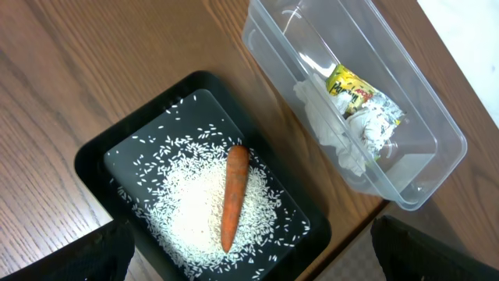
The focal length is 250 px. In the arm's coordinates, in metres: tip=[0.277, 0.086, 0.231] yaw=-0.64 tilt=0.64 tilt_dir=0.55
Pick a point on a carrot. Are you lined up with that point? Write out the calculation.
Carrot: at (238, 158)
Where the gripper would land if lowered vertically: (200, 190)
Gap right in the image ≈ 0.042 m
Gap up in the image ≈ 0.040 m
Image right, in the arm's axes = (cos(yaw), sin(yaw)) = (cos(-0.64), sin(-0.64)) = (0.802, -0.597)
Image up, in the arm's axes = (-sin(yaw), cos(yaw)) = (0.597, 0.802)
Move = gap right · image right + gap up · image up = 0.042 · (0.802, -0.597) + 0.040 · (0.597, 0.802) = (0.058, 0.007) m
Goal = tip + move = (0.277, 0.086) + (0.058, 0.007) = (0.335, 0.093) m
Length of the move = √(0.058² + 0.007²) = 0.058 m
Lined up (within 0.02 m)? 0.058 ≥ 0.02, so no
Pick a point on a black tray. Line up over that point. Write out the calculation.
Black tray: at (94, 161)
Where the gripper would land if lowered vertically: (200, 190)
Gap right in the image ≈ -0.124 m
Gap up in the image ≈ 0.035 m
Image right, in the arm's axes = (cos(yaw), sin(yaw)) = (cos(-0.64), sin(-0.64)) = (0.802, -0.597)
Image up, in the arm's axes = (-sin(yaw), cos(yaw)) = (0.597, 0.802)
Move = gap right · image right + gap up · image up = -0.124 · (0.802, -0.597) + 0.035 · (0.597, 0.802) = (-0.079, 0.102) m
Goal = tip + move = (0.277, 0.086) + (-0.079, 0.102) = (0.198, 0.188) m
Length of the move = √((-0.079)² + 0.102²) = 0.129 m
Lined up already (within 0.02 m)? 0.129 ≥ 0.02, so no
